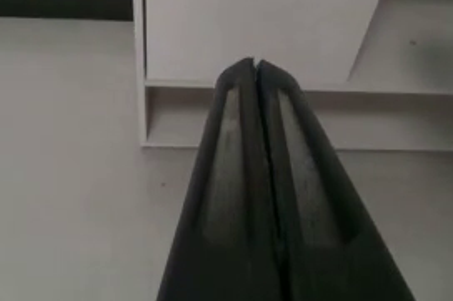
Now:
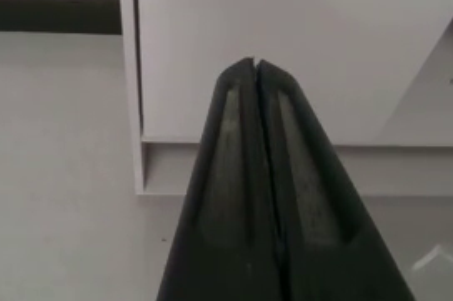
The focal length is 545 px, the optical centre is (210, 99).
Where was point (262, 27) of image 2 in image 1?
out of view
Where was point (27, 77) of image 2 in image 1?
[44, 54]
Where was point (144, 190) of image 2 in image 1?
[147, 140]
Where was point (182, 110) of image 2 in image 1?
[180, 53]
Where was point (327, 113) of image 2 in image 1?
[301, 58]
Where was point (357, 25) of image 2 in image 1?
out of view
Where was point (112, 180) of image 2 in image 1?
[119, 136]
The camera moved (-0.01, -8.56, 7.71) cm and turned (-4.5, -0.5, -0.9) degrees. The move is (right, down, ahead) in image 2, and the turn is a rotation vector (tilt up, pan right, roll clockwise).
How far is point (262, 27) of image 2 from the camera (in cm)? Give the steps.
Match in image 1: out of view, so can't triangulate
Depth ≈ 33.0 cm
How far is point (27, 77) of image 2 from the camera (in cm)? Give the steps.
Match in image 1: (44, 54)
Lens distortion: small
With the camera's turn undone = (44, 54) rotated by (4.5, 0.5, 0.9) degrees = (49, 8)
Shift in y = 8 - 77 = -69 px
Pixels from centre = 8 - 99 = -91 px
Depth = (focal length · move down - pixels from centre · move ahead) / shift = (545 · (-8.56) - (-91) · 7.71) / (-69) = (-4665.2 - (-701.61)) / (-69) = -3963.59 / (-69) = 57.4 cm
